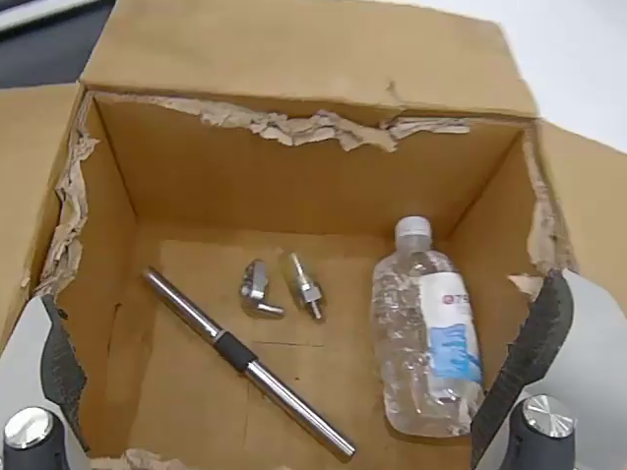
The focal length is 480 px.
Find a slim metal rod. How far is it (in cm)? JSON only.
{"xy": [247, 359], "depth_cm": 37.2}
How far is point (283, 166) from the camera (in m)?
0.354
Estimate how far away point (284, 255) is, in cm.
42.9
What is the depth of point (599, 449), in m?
0.077
